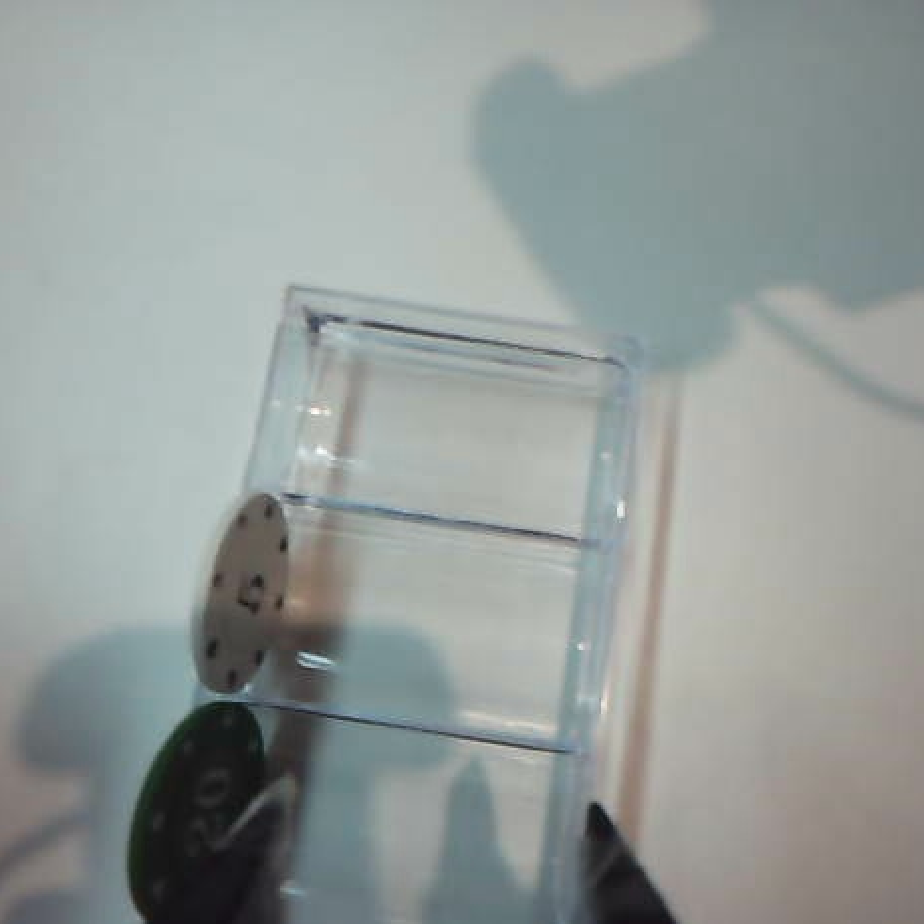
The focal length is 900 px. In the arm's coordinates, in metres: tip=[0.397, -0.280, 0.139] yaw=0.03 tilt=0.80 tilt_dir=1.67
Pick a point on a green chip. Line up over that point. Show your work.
Green chip: pixel (205, 778)
Spot straight below the gripper: (503, 793)
Gap right in the picture ≈ -0.052 m
Gap up in the picture ≈ 0.004 m
Picture right, in the arm's axes = (cos(yaw), sin(yaw)) = (cos(0.03), sin(0.03)) = (1.000, 0.030)
Picture up, in the arm's axes = (-sin(yaw), cos(yaw)) = (-0.030, 1.000)
Move = gap right × picture right + gap up × picture up = -0.052 × (1.000, 0.030) + 0.004 × (-0.030, 1.000) = (-0.052, 0.002) m
New position = tip + move = (0.397, -0.280) + (-0.052, 0.002) = (0.345, -0.278) m
Distance to move = √((-0.052)² + 0.002²) = 0.052 m
Lined up before the move (within 0.02 m)? 0.052 ≥ 0.02, so no
